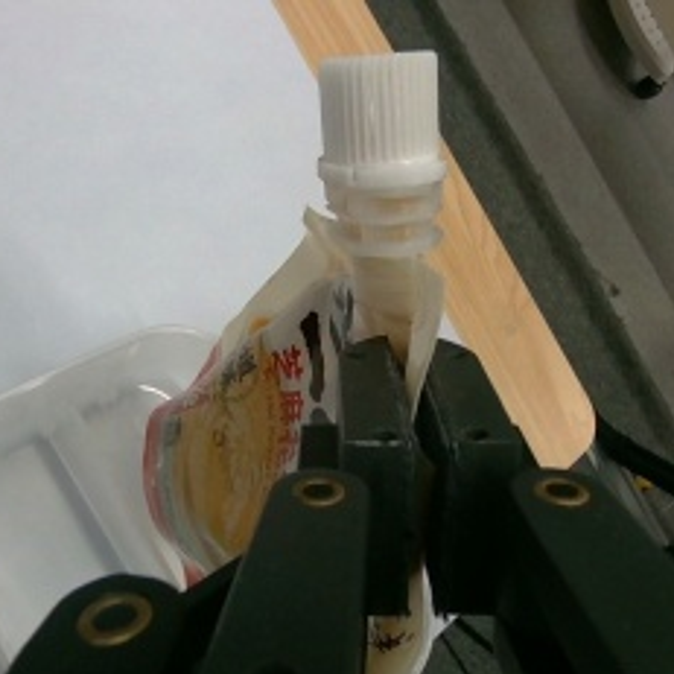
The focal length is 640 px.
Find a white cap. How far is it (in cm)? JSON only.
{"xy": [380, 88], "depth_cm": 8.5}
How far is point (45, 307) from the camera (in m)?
0.262
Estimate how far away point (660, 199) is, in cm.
157.6
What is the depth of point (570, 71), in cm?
153.5
